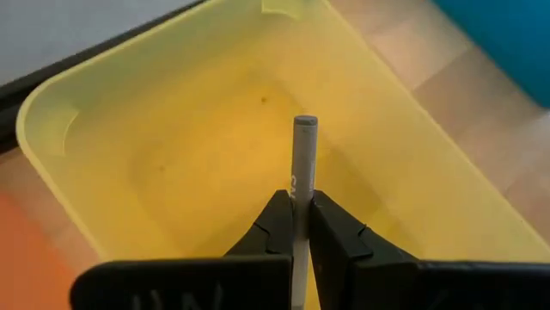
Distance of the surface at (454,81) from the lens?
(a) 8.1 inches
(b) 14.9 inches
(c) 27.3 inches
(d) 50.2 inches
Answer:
(a)
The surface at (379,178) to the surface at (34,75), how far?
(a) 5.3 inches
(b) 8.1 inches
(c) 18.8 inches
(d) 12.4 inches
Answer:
(b)
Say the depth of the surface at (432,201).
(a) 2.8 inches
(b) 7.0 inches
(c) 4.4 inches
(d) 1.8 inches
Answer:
(b)
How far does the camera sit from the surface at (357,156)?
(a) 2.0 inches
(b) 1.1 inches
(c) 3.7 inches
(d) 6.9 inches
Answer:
(d)
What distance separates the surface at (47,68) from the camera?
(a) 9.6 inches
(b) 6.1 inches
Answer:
(b)
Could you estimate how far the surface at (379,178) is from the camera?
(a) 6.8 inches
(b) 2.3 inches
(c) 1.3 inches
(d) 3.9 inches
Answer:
(a)
